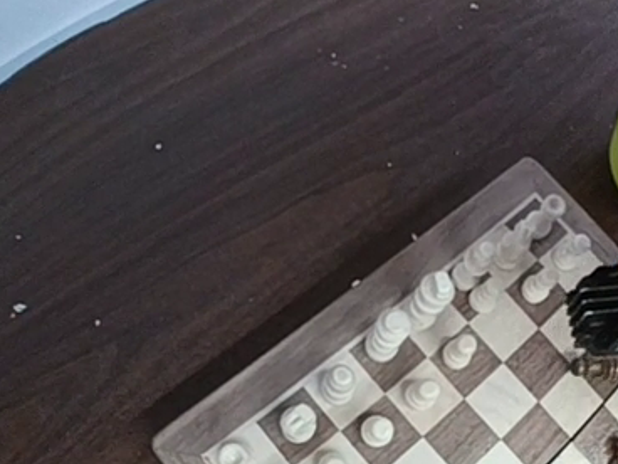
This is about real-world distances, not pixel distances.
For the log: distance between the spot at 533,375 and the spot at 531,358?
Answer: roughly 10 mm
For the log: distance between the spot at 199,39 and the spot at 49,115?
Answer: roughly 125 mm
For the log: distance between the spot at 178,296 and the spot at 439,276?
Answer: roughly 156 mm
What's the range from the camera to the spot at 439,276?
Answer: roughly 254 mm
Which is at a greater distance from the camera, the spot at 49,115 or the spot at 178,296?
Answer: the spot at 49,115
